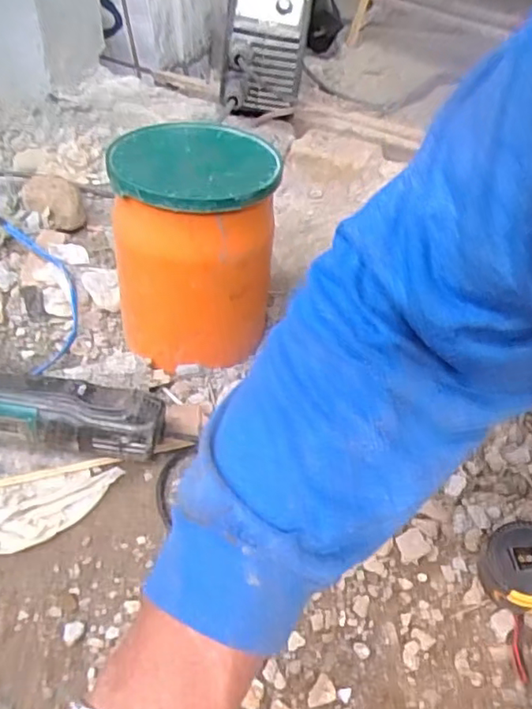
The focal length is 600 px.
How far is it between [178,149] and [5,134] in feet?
2.072

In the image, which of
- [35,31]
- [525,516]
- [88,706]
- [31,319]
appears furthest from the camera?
[35,31]

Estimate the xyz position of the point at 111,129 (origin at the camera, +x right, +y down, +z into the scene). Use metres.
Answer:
(-0.279, -0.409, 1.118)

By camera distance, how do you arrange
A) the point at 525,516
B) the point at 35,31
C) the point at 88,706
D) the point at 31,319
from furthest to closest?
the point at 35,31
the point at 31,319
the point at 525,516
the point at 88,706

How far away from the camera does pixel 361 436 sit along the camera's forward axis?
24.3 centimetres

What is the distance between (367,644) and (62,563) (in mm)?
258

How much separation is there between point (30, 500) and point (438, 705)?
1.233ft

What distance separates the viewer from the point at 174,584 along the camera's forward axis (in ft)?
0.780

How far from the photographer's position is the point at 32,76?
118.0 centimetres

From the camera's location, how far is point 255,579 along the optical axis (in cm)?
23.2

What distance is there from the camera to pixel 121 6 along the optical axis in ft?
4.207

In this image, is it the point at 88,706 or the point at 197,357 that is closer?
the point at 88,706

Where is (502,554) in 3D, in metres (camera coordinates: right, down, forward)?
(0.197, 0.167, 0.492)

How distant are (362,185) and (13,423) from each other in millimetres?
679

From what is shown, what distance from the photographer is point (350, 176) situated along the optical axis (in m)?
0.998

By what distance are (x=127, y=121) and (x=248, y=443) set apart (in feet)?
3.362

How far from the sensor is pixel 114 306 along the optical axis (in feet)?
2.488

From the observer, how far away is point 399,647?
463mm

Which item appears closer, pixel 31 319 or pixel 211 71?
pixel 31 319

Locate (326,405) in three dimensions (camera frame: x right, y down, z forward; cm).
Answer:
(2.5, 2.1, 24.5)

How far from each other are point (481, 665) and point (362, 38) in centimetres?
176.5

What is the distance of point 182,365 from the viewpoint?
666 millimetres

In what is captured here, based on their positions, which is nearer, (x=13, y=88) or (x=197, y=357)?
(x=197, y=357)
